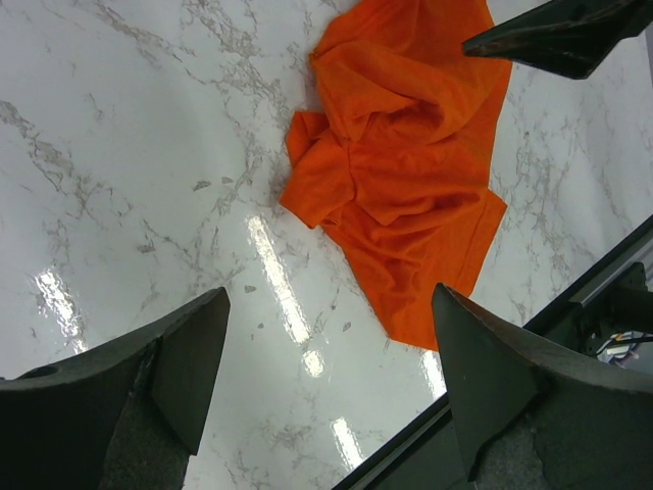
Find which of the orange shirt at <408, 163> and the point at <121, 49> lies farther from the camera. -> the orange shirt at <408, 163>
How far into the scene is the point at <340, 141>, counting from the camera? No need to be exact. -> about 35 cm
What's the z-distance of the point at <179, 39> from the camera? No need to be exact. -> about 30 cm
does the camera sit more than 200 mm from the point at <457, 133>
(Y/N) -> Y
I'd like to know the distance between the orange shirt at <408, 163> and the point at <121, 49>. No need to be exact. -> about 25 cm
